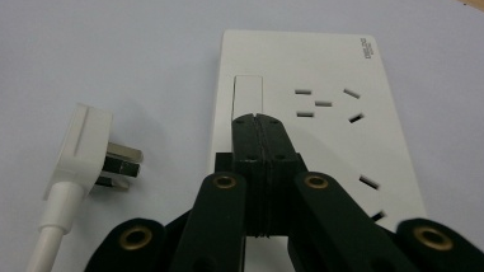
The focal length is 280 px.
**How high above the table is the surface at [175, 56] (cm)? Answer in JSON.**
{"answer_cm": 0.0}

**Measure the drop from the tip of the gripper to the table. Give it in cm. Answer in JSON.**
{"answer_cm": 3.3}

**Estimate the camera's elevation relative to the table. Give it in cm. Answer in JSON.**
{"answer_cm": 13.3}

